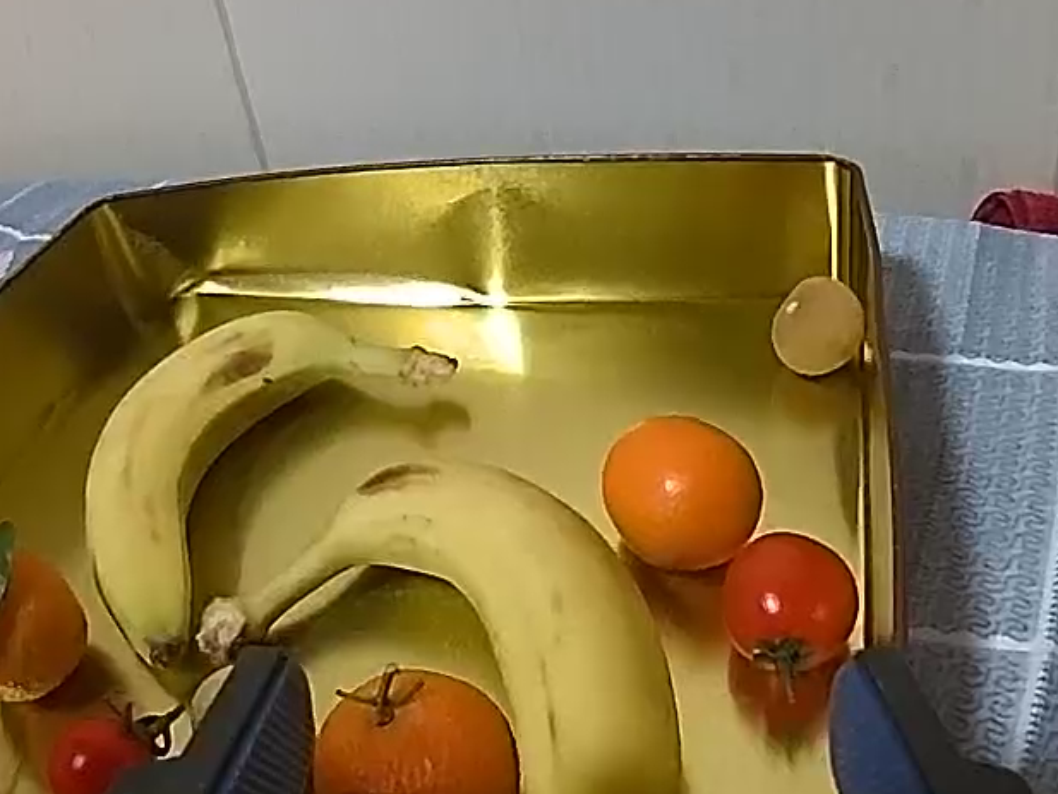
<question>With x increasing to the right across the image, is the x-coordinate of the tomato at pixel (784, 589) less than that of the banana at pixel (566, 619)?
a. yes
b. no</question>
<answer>b</answer>
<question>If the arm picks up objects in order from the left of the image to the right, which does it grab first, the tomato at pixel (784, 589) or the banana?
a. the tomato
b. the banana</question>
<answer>b</answer>
